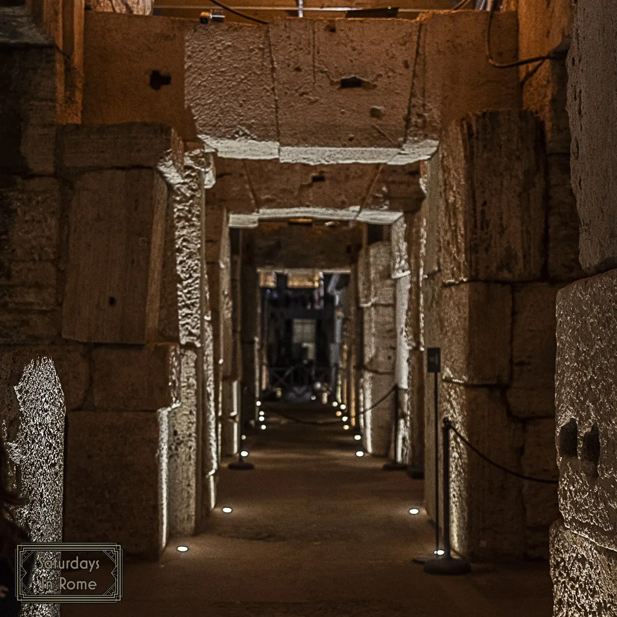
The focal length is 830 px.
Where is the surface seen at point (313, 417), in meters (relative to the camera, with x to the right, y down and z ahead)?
(0.11, 2.13, 16.17)

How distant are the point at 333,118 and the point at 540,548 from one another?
3146 millimetres

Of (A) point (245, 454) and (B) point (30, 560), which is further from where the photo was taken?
(A) point (245, 454)

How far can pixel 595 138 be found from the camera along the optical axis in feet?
8.30

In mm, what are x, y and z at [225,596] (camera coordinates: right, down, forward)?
(-451, 1575, 4539)

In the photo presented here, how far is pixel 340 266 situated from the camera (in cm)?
1359

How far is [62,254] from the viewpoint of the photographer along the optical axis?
5.21 meters

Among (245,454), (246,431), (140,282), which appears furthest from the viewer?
(246,431)

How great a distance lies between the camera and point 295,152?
5.93 metres

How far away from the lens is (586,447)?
2.42 meters

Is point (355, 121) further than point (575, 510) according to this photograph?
Yes

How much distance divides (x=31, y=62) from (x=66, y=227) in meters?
1.06

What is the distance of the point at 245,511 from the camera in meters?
7.03

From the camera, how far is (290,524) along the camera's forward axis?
654cm

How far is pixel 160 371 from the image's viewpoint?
516cm

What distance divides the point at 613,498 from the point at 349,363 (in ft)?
41.0

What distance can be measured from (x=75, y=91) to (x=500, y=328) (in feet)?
10.5

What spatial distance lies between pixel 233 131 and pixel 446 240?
164cm

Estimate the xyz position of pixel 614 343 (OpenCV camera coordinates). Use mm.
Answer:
(829, 94, 2254)

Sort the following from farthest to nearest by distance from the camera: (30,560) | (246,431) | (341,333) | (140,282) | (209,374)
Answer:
(341,333) → (246,431) → (209,374) → (140,282) → (30,560)

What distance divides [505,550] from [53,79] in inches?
163

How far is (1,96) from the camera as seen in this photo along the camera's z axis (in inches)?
207
